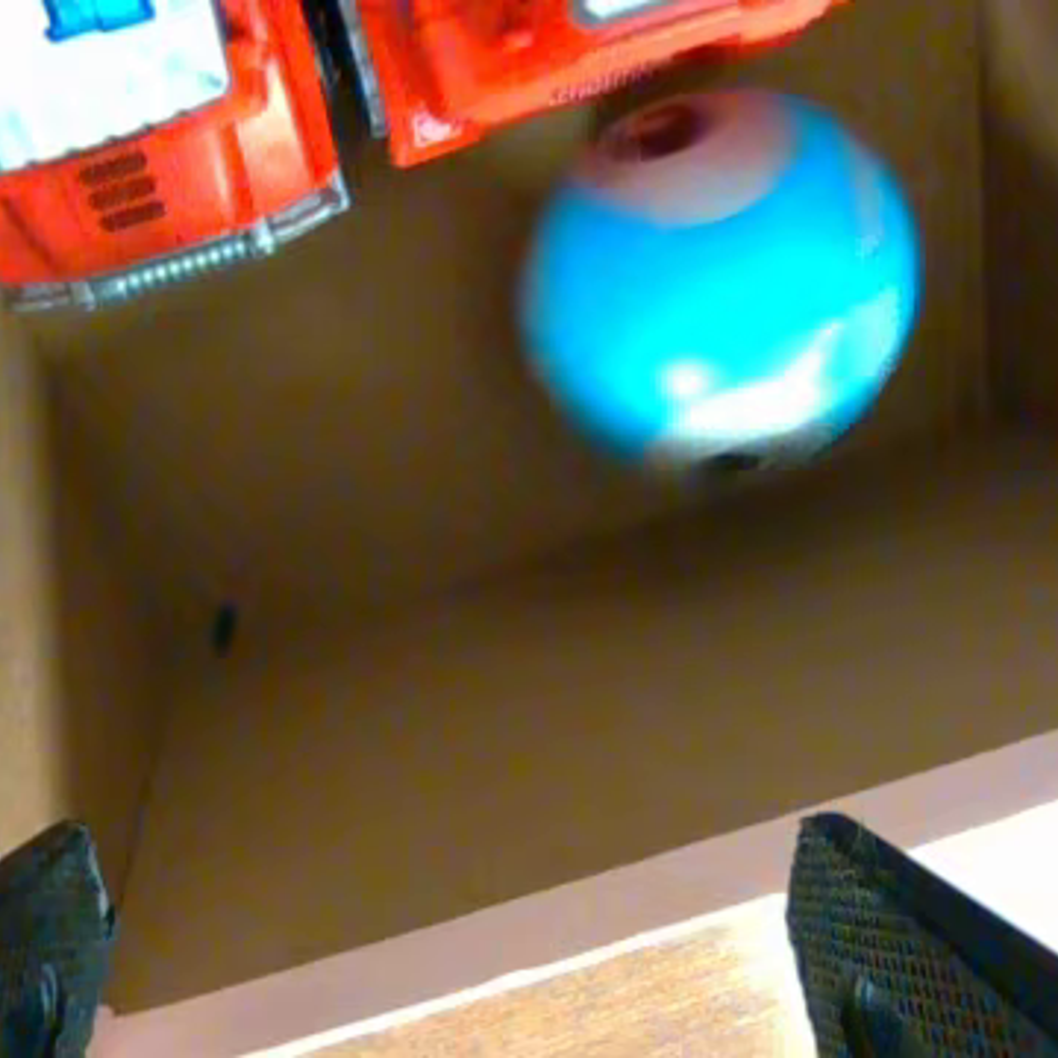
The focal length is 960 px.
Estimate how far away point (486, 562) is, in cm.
20.5
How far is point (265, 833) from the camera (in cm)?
14.5
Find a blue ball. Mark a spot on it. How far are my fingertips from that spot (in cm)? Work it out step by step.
Where the fingertips would meet: at (451, 869), depth ≈ 9.5 cm
Blue ball: at (721, 283), depth ≈ 14.1 cm
Forward = object depth - fingertip depth = 14.1 - 9.5 = 4.6 cm
Right of the fingertips ≈ 4.0 cm
Down from the fingertips ≈ -7.1 cm
Straight-line distance = √(forward² + right² + down²) = √(4.6² + 4.0² + (-7.1)²) = 9.4 cm
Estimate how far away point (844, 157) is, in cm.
14.5
